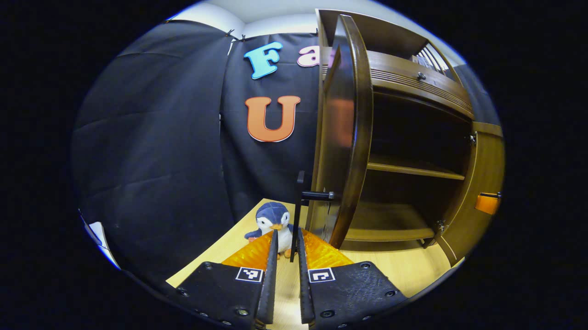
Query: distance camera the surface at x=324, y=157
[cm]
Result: ~30.7 centimetres
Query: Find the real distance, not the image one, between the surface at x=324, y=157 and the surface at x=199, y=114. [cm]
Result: ~62.1 centimetres
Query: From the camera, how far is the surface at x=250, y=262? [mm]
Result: ~76 millimetres
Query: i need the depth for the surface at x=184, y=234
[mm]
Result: ~531 millimetres
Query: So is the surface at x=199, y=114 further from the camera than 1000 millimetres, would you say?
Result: no
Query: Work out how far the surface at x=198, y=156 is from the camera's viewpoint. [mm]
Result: ~602 millimetres
